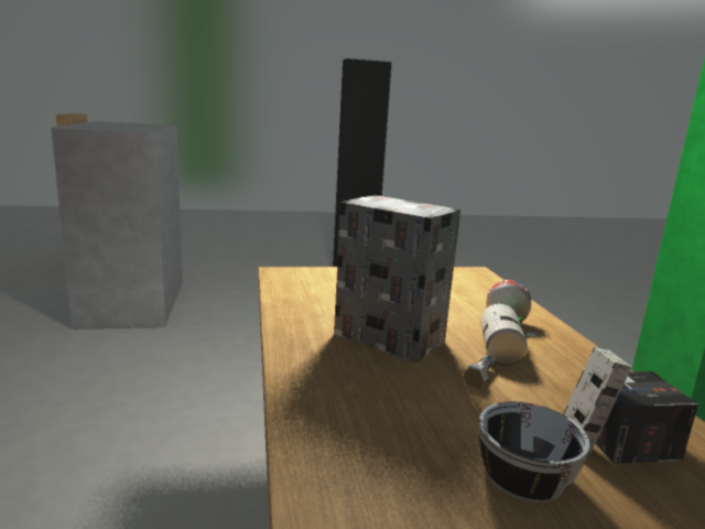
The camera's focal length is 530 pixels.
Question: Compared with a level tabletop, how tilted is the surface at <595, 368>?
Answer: 76 deg

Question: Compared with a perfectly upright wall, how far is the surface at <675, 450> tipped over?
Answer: 0 deg

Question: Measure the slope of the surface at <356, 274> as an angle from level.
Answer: 90 deg

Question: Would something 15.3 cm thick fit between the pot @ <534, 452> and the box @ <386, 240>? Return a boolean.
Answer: True

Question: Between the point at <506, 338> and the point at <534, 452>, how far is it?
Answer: 24.0 cm

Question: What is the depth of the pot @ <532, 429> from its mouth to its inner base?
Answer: 5.5 cm

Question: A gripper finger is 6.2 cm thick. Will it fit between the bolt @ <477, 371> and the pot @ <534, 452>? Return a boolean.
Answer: True

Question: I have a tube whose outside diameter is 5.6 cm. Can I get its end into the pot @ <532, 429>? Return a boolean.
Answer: True

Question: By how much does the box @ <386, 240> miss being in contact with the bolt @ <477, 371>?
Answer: 8.2 cm

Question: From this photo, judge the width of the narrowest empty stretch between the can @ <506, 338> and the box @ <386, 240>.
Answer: 6.2 cm

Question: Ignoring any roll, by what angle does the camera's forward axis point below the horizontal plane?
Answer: 17 deg

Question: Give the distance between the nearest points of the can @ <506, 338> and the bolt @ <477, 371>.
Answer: 1.5 cm

